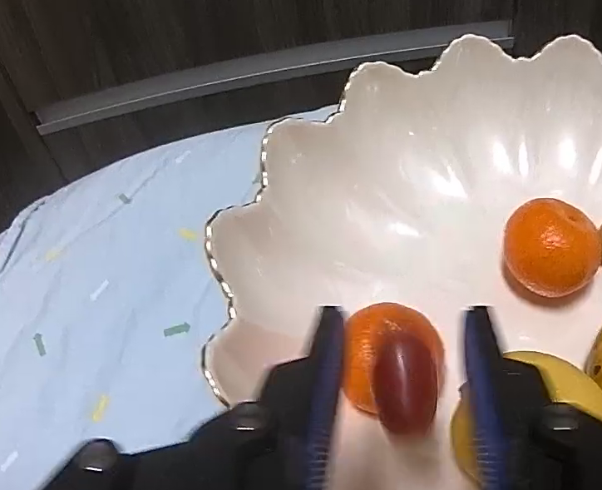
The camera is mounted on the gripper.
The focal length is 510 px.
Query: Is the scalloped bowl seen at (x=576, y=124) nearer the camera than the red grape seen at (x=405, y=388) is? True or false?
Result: False
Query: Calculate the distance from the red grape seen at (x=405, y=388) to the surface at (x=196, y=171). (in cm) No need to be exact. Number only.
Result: 22
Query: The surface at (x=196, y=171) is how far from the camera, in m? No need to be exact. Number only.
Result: 0.34
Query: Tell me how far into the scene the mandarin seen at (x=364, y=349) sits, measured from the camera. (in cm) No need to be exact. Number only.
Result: 19
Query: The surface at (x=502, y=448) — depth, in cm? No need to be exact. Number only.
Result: 7
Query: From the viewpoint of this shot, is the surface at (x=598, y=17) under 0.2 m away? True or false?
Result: False
